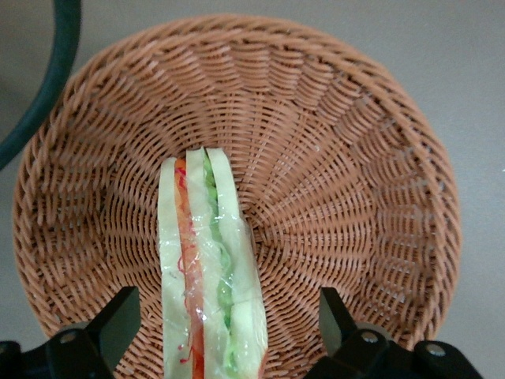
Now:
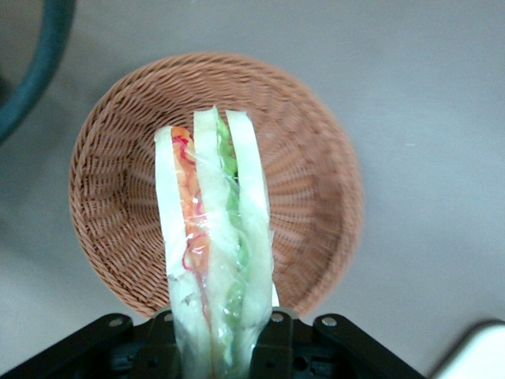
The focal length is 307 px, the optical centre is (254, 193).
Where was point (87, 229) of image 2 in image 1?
[40, 274]
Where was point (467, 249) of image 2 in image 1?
out of view
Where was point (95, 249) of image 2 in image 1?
[51, 304]
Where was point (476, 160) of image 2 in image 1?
out of view
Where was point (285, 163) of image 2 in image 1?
[336, 189]
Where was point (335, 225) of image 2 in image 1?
[412, 281]
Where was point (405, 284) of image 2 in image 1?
[483, 357]
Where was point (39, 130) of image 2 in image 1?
out of view
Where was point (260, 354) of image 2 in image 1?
on the gripper
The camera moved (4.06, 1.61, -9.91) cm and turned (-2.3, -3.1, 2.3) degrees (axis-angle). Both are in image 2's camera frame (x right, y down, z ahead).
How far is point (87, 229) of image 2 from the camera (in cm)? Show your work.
Match in image 1: (40, 274)
Lens distortion: small
Corrected for the turn = (40, 274) rotated by (2.3, 3.1, -2.3) degrees = (69, 266)
Parallax in y = 266 - 229 = 37 px
Pixels from centre = 266 - 193 = 73 px
Depth = (focal length * move down - pixels from centre * move ahead) / parallax = (307 * 1.61 - 73 * (-9.91)) / 37 = (494.27 - (-723.43)) / 37 = 1217.7 / 37 = 32.9 cm
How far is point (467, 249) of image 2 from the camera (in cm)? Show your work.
Match in image 1: out of view, so can't triangulate
Depth by eye ~ 34.2 cm
